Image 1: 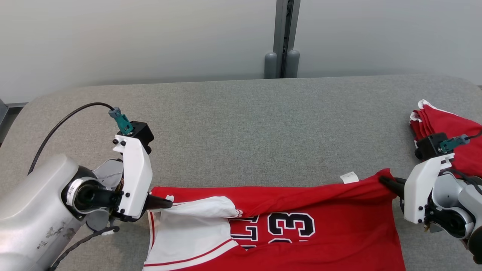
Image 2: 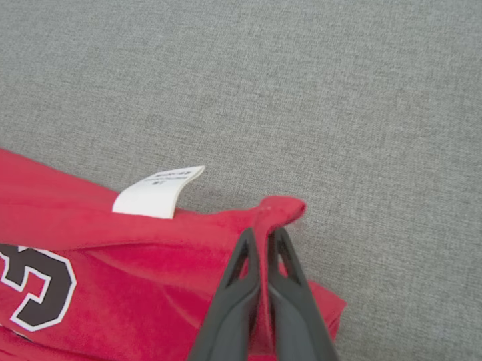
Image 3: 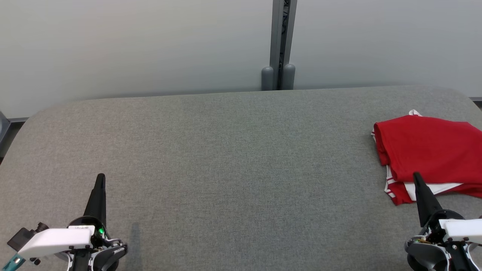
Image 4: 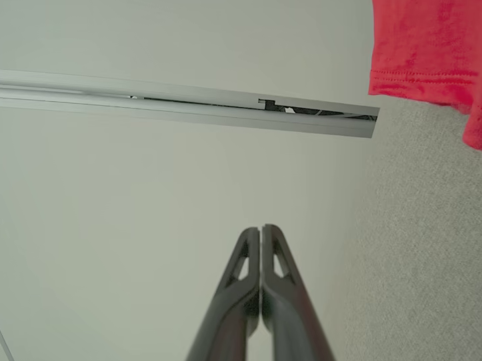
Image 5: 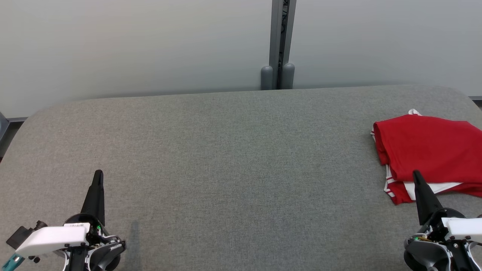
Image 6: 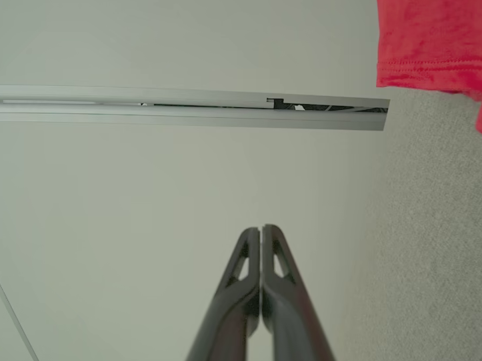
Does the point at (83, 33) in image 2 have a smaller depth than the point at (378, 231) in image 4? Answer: yes
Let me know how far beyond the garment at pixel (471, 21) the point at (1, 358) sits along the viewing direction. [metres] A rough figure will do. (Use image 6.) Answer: 0.94 m
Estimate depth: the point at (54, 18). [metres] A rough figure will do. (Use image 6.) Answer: 0.65 m
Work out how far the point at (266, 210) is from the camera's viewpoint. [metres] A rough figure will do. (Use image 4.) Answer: 0.79 m
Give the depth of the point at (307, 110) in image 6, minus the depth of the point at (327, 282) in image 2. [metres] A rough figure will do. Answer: 0.54 m
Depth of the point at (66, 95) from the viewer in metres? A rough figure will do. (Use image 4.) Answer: 0.71 m
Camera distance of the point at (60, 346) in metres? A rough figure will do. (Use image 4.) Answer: 1.04 m
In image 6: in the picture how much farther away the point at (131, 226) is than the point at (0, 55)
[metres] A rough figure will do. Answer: 0.15 m
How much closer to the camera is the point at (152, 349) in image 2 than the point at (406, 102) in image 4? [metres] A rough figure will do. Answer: 0.15 m
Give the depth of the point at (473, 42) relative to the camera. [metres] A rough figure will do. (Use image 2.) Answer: 0.18 m
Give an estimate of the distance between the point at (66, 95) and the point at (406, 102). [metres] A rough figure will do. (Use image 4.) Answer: 0.66 m
